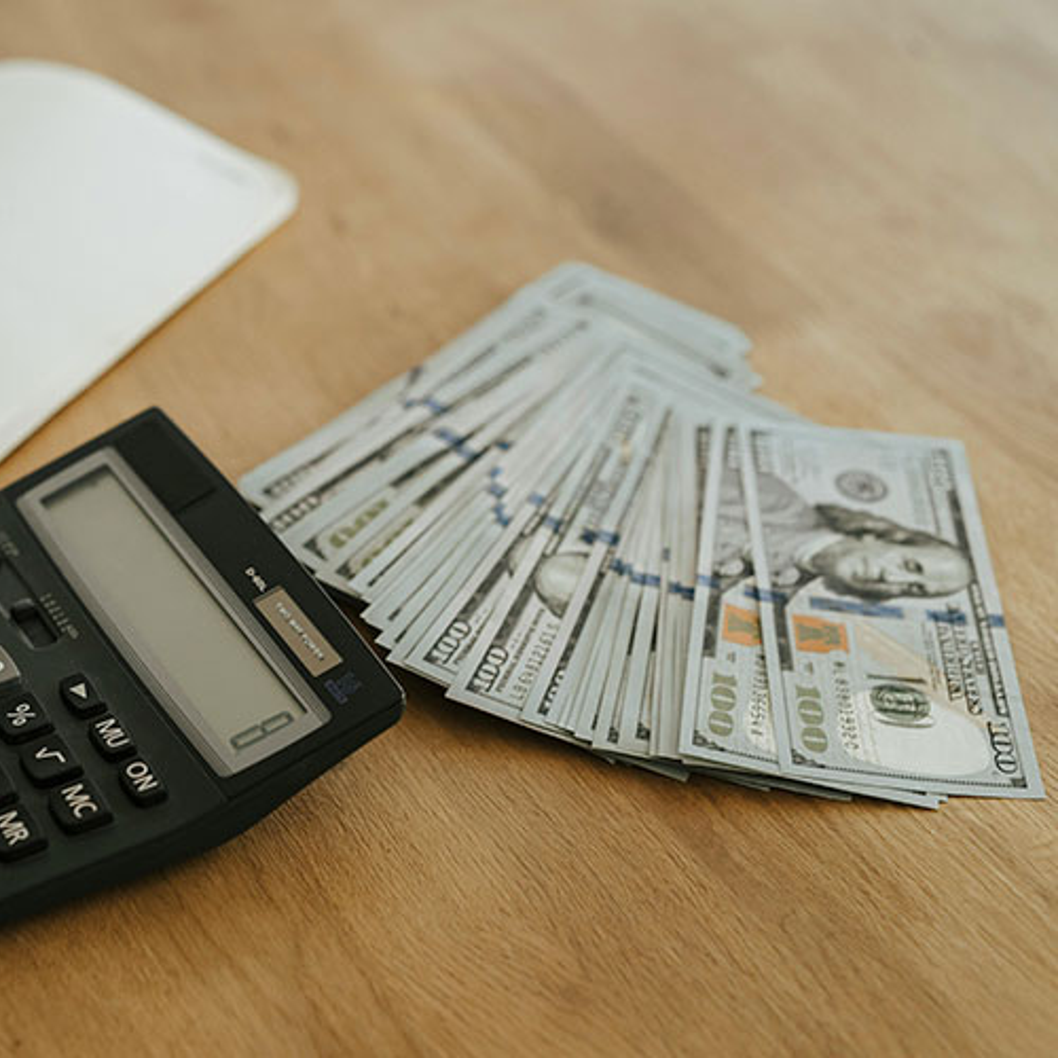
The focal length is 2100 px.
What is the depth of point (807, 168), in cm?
76.5
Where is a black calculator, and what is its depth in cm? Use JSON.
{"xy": [47, 701], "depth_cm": 54.4}
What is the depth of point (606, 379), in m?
0.667
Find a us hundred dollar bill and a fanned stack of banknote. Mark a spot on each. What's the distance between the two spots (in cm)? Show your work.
Us hundred dollar bill: pixel (883, 616), depth ≈ 59.8 cm
Fanned stack of banknote: pixel (667, 557), depth ≈ 61.3 cm
Gap in the image plane ≈ 6.1 cm
Depth gap = 61.3 - 59.8 = 1.5 cm
Total distance = √(gap in the image plane² + depth gap²) = √(6.1² + 1.5²) = 6.3 cm
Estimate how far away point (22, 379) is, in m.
0.639
